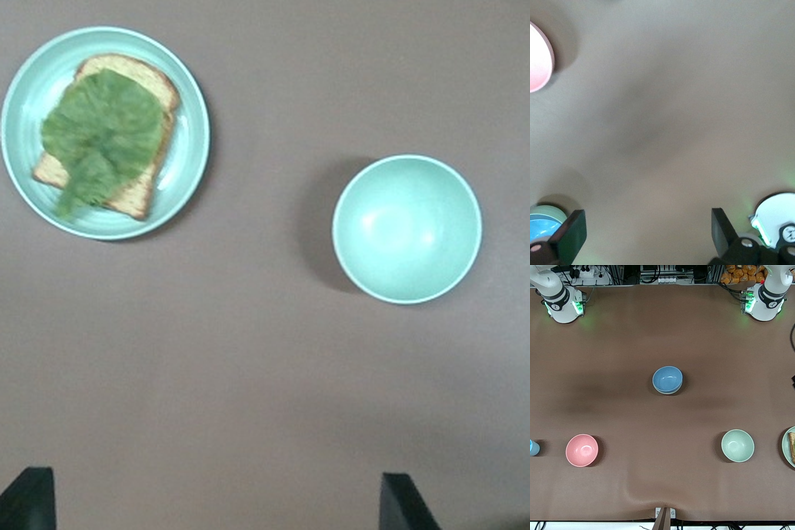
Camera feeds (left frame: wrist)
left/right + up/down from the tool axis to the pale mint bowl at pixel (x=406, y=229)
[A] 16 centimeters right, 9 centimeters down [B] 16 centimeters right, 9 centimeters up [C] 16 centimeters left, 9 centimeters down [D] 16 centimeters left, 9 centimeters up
B
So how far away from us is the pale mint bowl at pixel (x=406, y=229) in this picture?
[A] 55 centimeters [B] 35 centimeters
A
